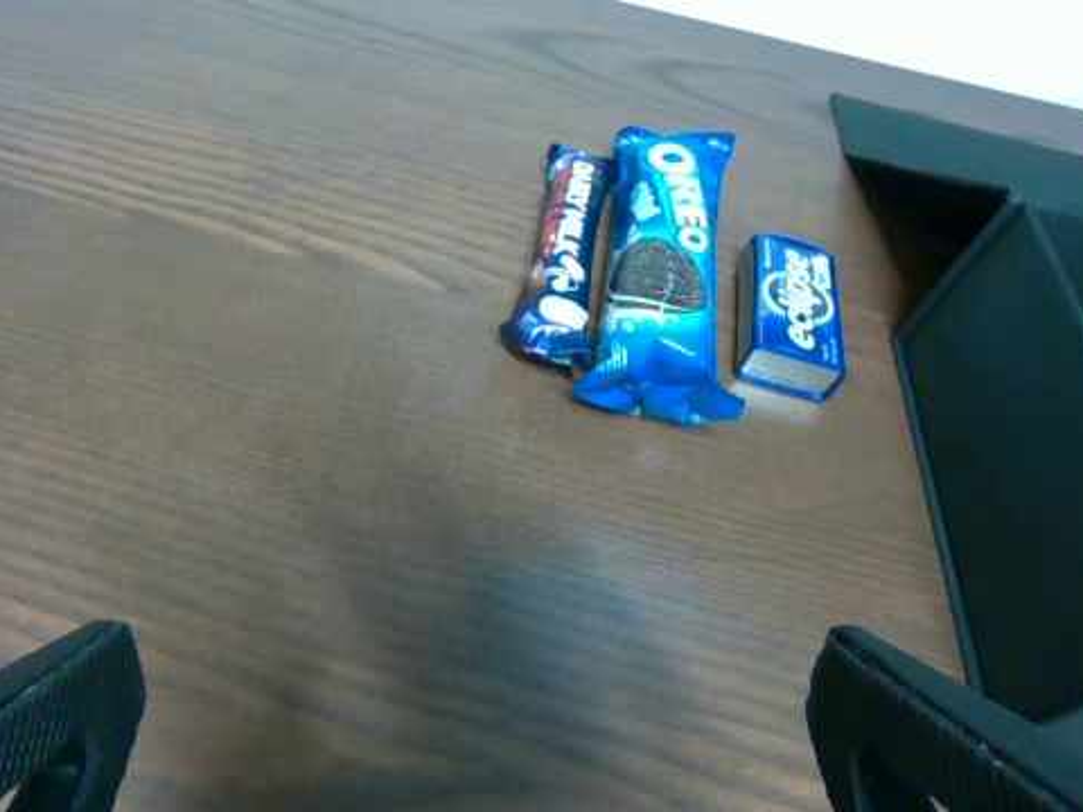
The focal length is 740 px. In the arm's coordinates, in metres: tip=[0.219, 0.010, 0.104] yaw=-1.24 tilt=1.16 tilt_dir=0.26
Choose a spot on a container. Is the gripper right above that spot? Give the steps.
Container: at (1050, 452)
Going straight down, the gripper lands: below the image
Offset right in the image ≈ 0.195 m
Offset up in the image ≈ 0.101 m
Image right, in the arm's axes = (cos(yaw), sin(yaw)) = (cos(-1.24), sin(-1.24)) = (0.325, -0.946)
Image up, in the arm's axes = (-sin(yaw), cos(yaw)) = (0.946, 0.325)
Move = offset right * image right + offset up * image up = 0.195 * (0.325, -0.946) + 0.101 * (0.946, 0.325) = (0.159, -0.152) m
Goal = tip + move = (0.219, 0.010) + (0.159, -0.152) = (0.378, -0.142) m
Length of the move = sqrt(0.159^2 + (-0.152)^2) = 0.220 m
Lined up (within 0.02 m)? 0.220 >= 0.02, so no
